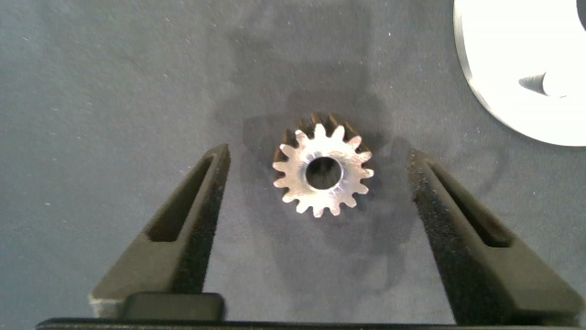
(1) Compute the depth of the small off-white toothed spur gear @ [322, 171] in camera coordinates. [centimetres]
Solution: 13.8 cm.
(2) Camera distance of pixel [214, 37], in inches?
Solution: 5.0 in.
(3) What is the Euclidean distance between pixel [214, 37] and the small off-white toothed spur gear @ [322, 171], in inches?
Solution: 3.0 in.
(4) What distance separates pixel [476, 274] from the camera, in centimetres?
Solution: 7.4 cm.
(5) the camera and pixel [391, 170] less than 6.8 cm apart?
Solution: No.
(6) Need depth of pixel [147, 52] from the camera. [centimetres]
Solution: 13.0 cm.
